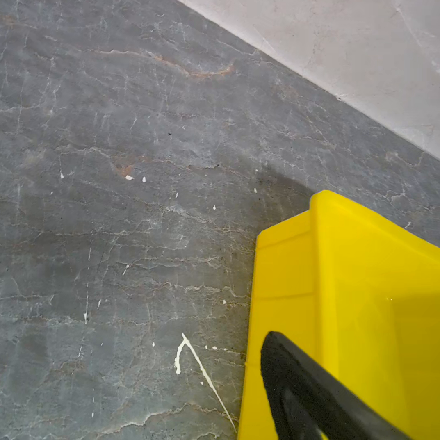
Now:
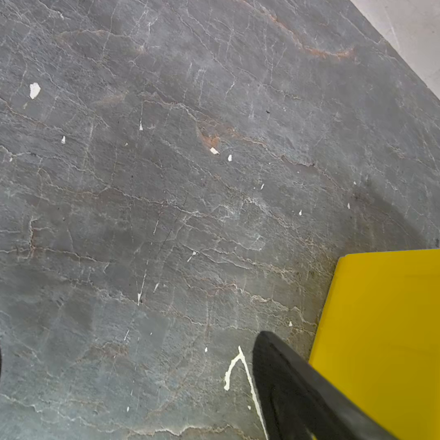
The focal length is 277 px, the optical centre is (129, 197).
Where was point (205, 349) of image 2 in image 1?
[153, 344]
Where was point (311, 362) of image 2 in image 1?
[248, 329]
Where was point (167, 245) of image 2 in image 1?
[102, 266]
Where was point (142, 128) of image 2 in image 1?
[63, 176]
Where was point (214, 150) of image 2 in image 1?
[129, 177]
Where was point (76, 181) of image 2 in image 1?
[13, 234]
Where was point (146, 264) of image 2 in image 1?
[86, 287]
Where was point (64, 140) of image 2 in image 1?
out of view
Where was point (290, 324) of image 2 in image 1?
[224, 302]
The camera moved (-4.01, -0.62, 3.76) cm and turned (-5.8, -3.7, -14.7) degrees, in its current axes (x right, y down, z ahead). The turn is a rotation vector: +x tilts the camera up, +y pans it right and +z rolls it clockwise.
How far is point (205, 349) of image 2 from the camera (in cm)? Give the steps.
Match in image 1: (153, 344)
Lens distortion: small, but non-square pixels can throw off triangulation
Estimated depth ≈ 17.1 cm
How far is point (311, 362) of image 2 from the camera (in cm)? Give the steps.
Match in image 1: (248, 329)
Lens distortion: small, but non-square pixels can throw off triangulation
Estimated depth ≈ 19.1 cm
